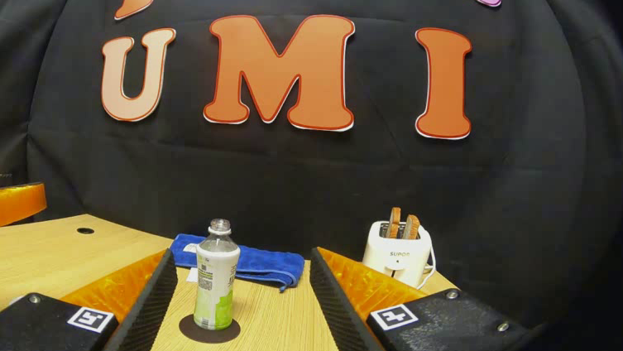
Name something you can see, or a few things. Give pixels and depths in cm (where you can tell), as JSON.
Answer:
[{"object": "water bottle", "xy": [215, 276]}, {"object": "dark round coaster", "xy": [211, 336], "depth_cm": 29.7}, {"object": "folded blue towel", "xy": [246, 264], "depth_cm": 52.1}, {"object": "white toaster", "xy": [400, 252], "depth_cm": 40.8}]

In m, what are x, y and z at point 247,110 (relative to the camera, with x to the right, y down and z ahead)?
(-0.132, -0.156, 0.537)

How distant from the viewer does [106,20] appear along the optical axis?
0.521m

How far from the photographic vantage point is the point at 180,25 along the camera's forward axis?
52.0 centimetres

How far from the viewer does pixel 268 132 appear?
0.548 m

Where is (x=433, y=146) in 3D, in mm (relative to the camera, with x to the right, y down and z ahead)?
(275, -59, 547)

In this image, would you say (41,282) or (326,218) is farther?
(326,218)

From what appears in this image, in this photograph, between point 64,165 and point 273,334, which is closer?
point 273,334

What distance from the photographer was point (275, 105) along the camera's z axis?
53.3cm

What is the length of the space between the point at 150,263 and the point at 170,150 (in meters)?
0.528

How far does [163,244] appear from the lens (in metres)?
0.565

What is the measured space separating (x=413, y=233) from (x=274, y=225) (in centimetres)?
30.3

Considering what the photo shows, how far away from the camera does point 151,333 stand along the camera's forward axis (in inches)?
3.25

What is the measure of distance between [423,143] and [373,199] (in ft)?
0.569

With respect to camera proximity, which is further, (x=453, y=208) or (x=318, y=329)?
(x=453, y=208)

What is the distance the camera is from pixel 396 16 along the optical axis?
0.510 metres

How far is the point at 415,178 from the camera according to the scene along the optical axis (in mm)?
562

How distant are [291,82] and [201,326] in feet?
1.743
